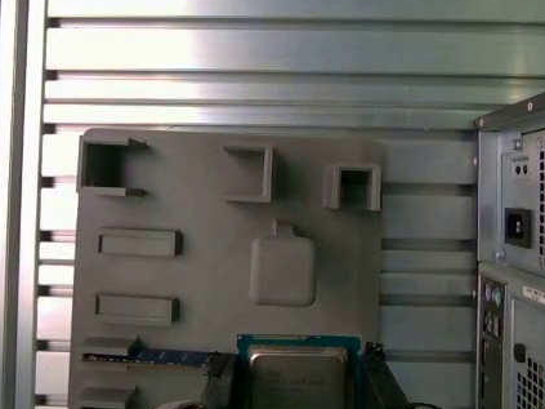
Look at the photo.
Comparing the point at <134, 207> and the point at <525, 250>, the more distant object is the point at <134, 207>.
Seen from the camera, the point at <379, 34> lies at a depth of 36.6 centimeters.
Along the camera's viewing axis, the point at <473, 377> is 36.9 centimeters out.
